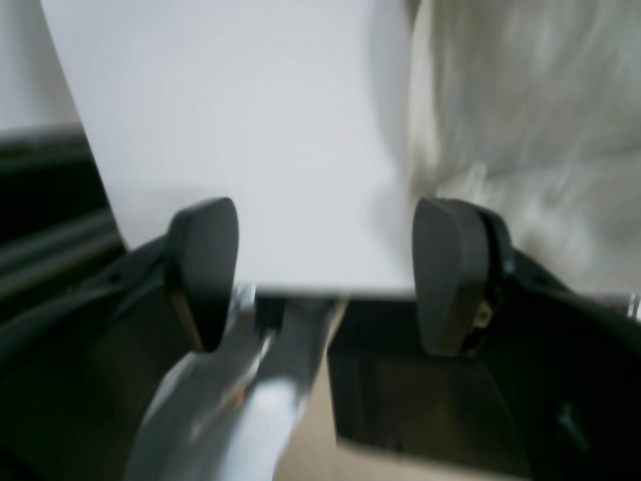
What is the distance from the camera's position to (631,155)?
16.7cm

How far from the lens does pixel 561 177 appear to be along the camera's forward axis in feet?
0.598

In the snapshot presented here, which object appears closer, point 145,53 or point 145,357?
point 145,357

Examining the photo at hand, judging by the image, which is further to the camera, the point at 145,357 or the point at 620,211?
the point at 620,211

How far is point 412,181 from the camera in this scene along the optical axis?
21.5 cm

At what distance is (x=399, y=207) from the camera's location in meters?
0.223

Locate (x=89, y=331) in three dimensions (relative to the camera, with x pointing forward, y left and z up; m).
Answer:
(0.066, 0.041, -0.016)

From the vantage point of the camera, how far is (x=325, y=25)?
0.671ft

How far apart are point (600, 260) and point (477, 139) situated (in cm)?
9.3

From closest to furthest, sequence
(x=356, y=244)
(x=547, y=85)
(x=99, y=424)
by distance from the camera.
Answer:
1. (x=99, y=424)
2. (x=547, y=85)
3. (x=356, y=244)

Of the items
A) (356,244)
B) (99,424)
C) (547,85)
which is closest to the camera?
(99,424)

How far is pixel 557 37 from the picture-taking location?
0.164 m

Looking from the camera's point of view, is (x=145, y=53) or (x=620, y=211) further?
(x=145, y=53)

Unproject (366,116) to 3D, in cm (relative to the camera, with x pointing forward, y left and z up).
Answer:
(21.3, -2.7, 7.3)

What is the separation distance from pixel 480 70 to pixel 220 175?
0.595 ft

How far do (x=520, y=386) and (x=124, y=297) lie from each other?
0.084 metres

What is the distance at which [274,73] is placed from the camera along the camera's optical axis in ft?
0.742

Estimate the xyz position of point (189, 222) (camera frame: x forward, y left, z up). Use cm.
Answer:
(8.8, 3.1, 0.4)

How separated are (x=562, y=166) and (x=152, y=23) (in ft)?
0.879

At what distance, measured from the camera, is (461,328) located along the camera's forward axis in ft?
0.270

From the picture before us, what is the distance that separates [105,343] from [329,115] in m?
0.185

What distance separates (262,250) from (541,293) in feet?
0.736

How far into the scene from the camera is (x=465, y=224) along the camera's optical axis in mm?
80
